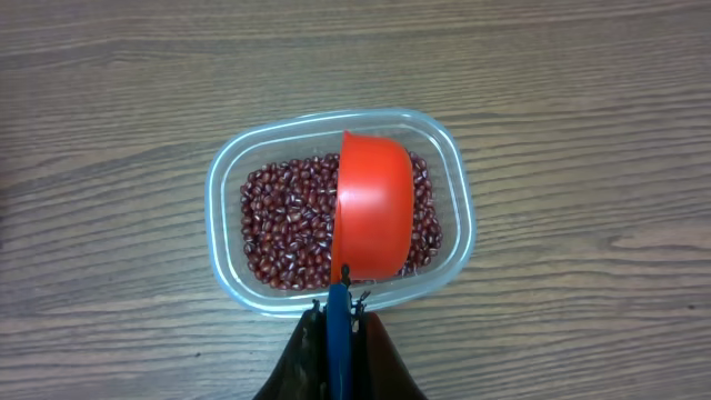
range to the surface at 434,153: 235 millimetres
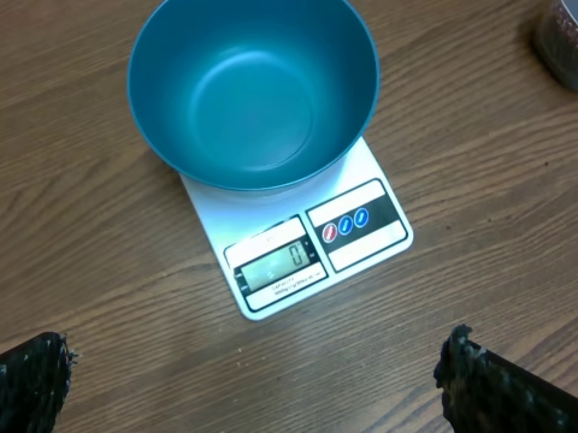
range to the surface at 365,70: 272 millimetres
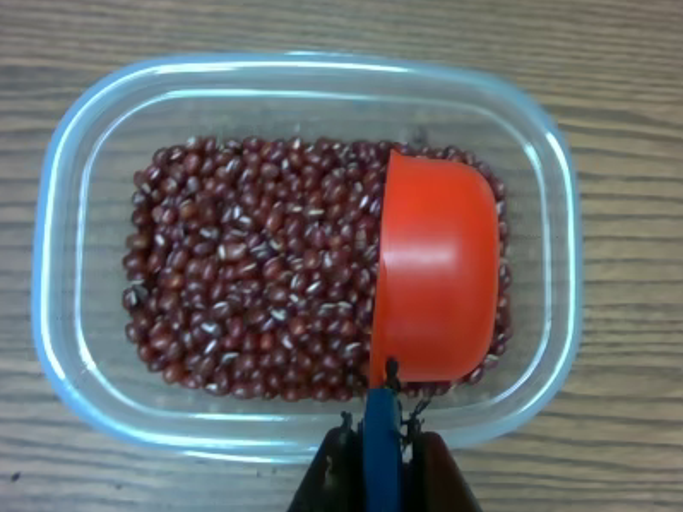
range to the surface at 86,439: 228 millimetres
